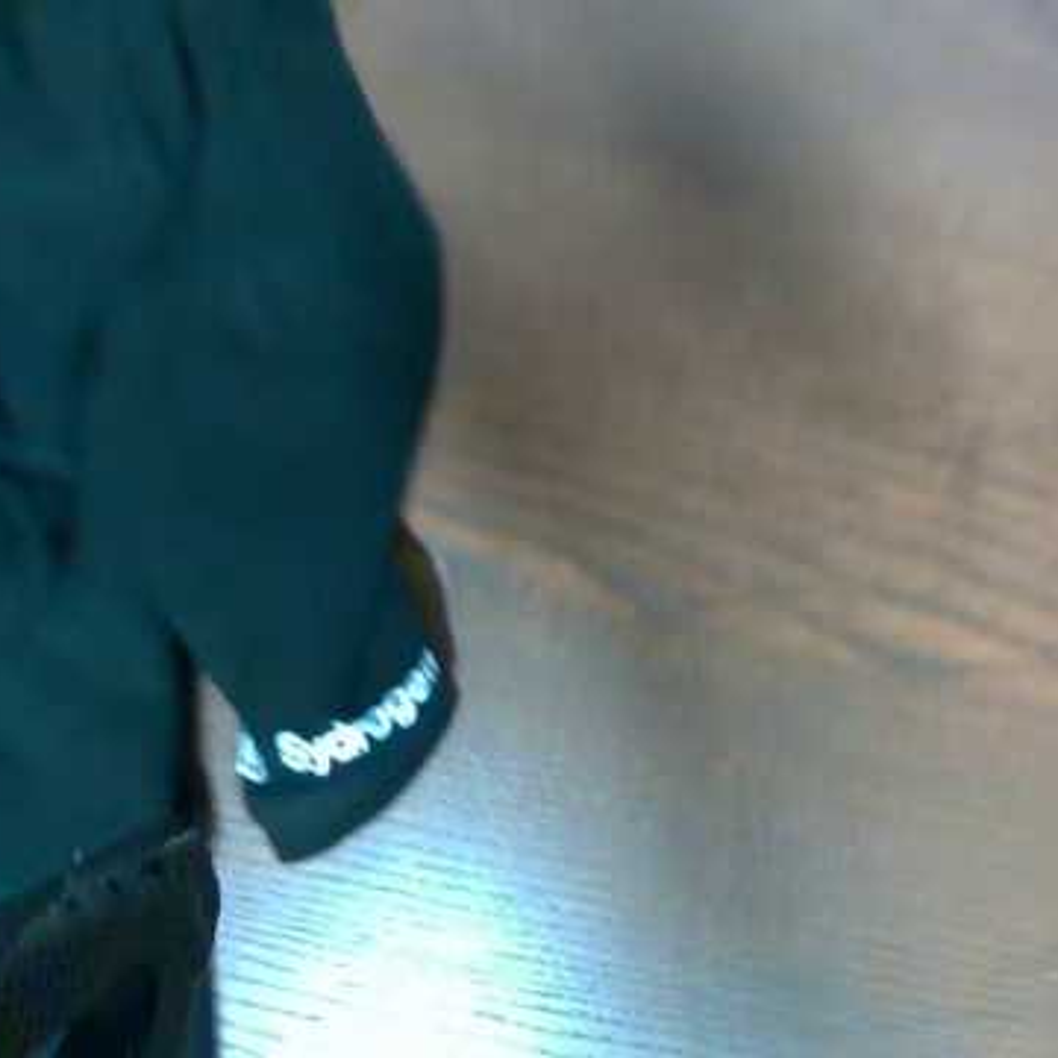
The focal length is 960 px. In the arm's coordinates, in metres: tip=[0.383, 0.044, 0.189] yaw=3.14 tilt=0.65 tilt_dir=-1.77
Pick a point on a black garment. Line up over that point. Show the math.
Black garment: pixel (80, 268)
Where the gripper would land: (566, 759)
Offset right in the image: about -0.140 m
Offset up in the image: about 0.135 m
Image right, in the arm's axes = (cos(yaw), sin(yaw)) = (cos(3.14), sin(3.14)) = (-1.000, 0.002)
Image up, in the arm's axes = (-sin(yaw), cos(yaw)) = (-0.002, -1.000)
Move = offset right * image right + offset up * image up = -0.140 * (-1.000, 0.002) + 0.135 * (-0.002, -1.000) = (0.140, -0.135) m
Target = tip + move = (0.383, 0.044) + (0.140, -0.135) = (0.523, -0.091) m
Length of the move = sqrt(0.140^2 + (-0.135)^2) = 0.194 m
Lined up to begin with (within 0.02 m)? 0.194 >= 0.02, so no
